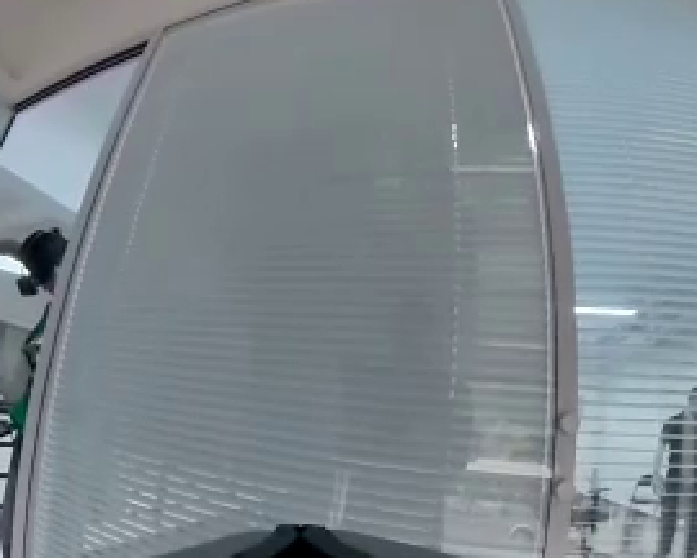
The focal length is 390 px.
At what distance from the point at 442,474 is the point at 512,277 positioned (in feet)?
1.062

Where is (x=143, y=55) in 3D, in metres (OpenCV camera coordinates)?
(-0.647, -0.759, 1.111)

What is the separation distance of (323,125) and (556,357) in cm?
62.7

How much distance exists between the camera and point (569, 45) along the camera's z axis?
773 mm

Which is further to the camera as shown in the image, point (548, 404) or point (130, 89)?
point (130, 89)

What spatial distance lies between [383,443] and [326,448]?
0.297 ft

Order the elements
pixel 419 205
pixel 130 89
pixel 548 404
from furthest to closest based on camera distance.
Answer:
1. pixel 130 89
2. pixel 419 205
3. pixel 548 404

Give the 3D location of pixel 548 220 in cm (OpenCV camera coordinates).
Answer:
(33.5, -10.2, 63.5)

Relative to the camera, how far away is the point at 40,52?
4.836ft

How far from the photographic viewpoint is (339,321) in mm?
652

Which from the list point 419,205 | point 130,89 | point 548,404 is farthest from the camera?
point 130,89

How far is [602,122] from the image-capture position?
68.5 centimetres

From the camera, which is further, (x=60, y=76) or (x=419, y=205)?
(x=60, y=76)

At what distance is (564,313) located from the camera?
0.569 metres

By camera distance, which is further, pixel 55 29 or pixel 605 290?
pixel 55 29

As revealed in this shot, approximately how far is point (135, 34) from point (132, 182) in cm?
75.5

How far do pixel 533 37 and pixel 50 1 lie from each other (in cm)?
189.2

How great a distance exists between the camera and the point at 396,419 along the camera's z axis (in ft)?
1.881

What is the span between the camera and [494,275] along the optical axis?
0.626 meters

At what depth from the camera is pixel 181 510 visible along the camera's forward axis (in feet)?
1.883

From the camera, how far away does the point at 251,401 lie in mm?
627

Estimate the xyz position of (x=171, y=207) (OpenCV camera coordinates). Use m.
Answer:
(-0.394, -0.169, 0.826)

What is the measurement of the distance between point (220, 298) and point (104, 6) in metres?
1.572
